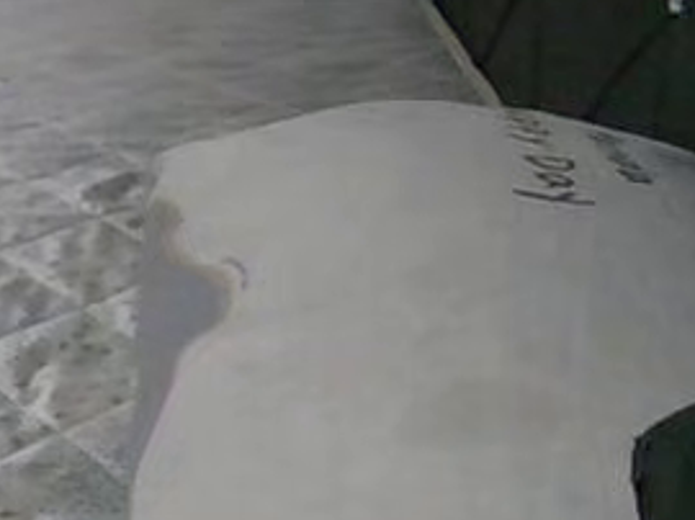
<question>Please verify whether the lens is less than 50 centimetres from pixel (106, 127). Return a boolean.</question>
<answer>false</answer>
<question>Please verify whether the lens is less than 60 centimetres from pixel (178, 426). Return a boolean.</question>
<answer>true</answer>
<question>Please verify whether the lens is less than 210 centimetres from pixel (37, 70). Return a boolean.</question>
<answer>true</answer>
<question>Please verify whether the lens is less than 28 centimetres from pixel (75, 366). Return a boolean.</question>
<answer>false</answer>
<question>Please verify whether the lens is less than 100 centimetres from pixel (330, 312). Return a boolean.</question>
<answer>true</answer>
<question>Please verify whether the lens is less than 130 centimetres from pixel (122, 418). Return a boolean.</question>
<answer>true</answer>
